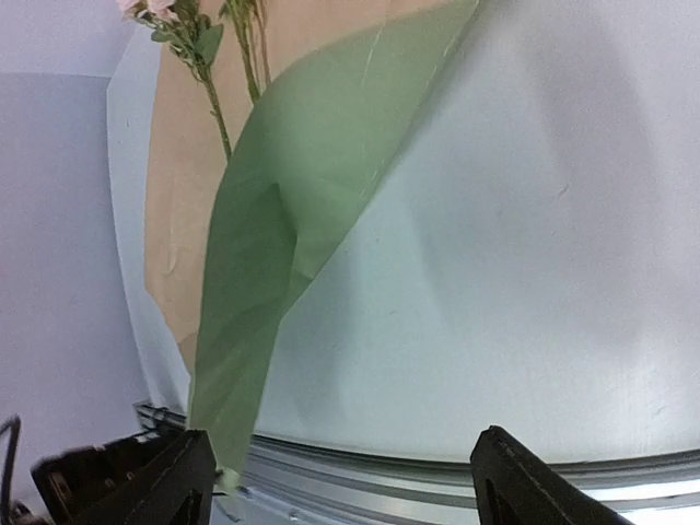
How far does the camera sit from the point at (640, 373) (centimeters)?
14.0 centimeters
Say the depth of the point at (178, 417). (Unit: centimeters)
53.7 centimeters
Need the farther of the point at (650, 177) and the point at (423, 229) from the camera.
the point at (423, 229)
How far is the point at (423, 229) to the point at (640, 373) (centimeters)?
14.5 centimeters
